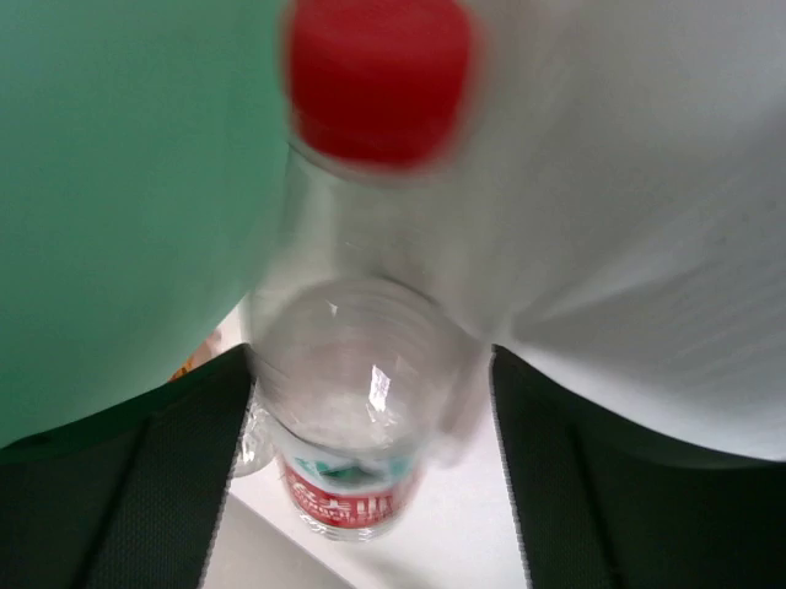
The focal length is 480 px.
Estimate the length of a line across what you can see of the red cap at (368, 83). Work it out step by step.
True span ≈ 4.3 cm
Endpoints: (287, 83), (466, 83)
Span in pixels = 466 - 287 = 179 px
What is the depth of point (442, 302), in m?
0.159
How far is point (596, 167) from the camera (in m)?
0.104
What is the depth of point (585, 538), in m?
0.077
